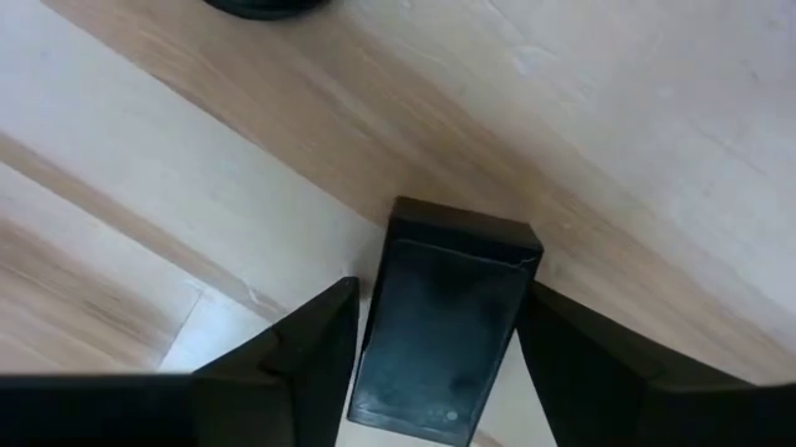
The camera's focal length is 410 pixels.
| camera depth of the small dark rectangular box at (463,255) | 76 millimetres |
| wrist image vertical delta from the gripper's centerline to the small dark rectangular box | Up by 24 millimetres |
